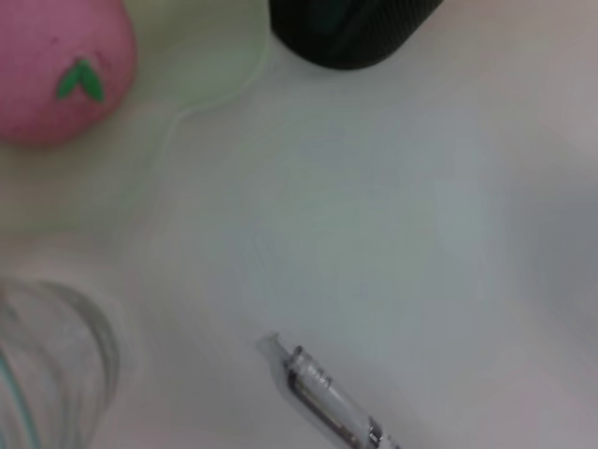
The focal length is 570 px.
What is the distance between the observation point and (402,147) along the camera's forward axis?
269mm

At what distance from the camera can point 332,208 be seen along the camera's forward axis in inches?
10.15

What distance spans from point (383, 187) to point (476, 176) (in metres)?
0.048

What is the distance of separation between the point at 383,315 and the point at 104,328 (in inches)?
4.71

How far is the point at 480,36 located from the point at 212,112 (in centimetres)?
14.0

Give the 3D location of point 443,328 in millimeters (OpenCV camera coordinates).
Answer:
(69, 47, 263)

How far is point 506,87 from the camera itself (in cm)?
28.5

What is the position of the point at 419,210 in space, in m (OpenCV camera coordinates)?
(0.059, -0.008, 0.267)

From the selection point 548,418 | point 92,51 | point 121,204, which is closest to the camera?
point 92,51

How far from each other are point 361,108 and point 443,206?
0.061 meters

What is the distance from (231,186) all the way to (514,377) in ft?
0.520

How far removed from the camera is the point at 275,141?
0.255 metres

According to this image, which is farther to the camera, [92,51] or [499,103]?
[499,103]

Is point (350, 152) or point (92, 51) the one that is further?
point (350, 152)

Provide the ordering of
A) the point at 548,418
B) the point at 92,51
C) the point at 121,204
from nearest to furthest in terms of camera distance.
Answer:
the point at 92,51 → the point at 121,204 → the point at 548,418

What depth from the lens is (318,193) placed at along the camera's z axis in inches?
10.13

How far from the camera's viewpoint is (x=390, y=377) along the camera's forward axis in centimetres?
25.5

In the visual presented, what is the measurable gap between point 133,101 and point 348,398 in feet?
0.501

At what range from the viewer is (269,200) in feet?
0.826

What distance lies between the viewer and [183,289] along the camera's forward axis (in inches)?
9.43

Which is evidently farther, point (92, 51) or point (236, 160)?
point (236, 160)

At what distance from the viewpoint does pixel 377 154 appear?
10.47 inches

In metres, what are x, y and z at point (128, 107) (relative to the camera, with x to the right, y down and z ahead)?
(-0.065, -0.048, 0.228)
